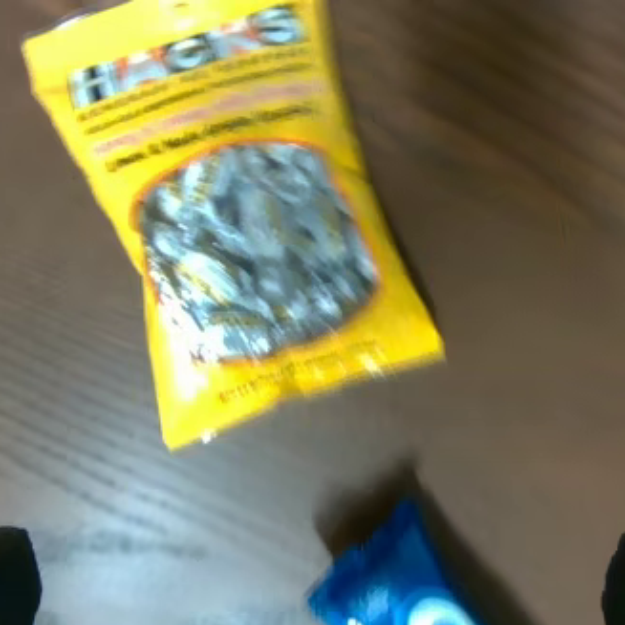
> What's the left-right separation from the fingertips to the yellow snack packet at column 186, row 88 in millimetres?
46 to the left
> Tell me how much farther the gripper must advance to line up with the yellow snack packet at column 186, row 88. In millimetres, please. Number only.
171
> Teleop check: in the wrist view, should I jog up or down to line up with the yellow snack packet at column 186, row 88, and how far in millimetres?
57 up
